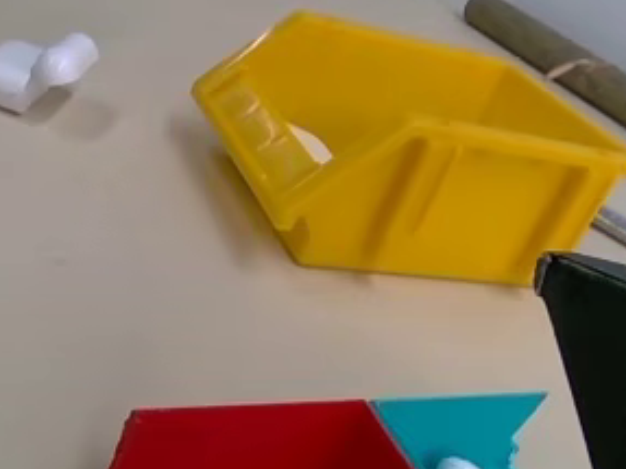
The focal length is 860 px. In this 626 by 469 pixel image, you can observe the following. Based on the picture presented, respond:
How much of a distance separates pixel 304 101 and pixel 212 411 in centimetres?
25.0

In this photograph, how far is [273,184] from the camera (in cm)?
36.1

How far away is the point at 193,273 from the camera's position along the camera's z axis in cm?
34.8

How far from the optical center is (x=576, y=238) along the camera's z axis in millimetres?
425

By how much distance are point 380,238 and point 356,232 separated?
12 mm

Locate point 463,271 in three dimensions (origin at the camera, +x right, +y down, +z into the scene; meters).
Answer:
(0.068, 0.017, 0.410)

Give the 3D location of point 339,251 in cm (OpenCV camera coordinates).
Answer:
(1.0, 0.7, 37.0)

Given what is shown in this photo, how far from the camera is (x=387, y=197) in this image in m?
0.359

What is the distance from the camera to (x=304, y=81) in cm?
43.7

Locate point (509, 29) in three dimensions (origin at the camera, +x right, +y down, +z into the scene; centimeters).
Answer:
(19.7, -21.1, 91.0)

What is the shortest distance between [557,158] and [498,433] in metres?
0.136

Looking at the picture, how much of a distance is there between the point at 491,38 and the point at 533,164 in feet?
1.930

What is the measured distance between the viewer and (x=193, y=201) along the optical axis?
39.7 centimetres

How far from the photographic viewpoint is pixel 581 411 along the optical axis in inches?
3.85

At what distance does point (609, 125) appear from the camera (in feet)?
2.656

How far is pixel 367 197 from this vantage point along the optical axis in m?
0.355
